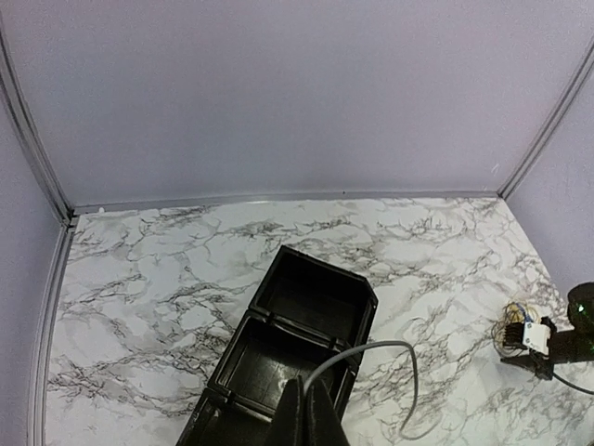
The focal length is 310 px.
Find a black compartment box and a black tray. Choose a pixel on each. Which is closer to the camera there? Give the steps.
Black compartment box: pixel (310, 295), depth ≈ 52.6 cm
Black tray: pixel (219, 422), depth ≈ 37.1 cm
Depths: 37.1 < 52.6
Closer: black tray
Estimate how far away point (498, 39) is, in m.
0.453
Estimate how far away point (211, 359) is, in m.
0.432
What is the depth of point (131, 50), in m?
0.379
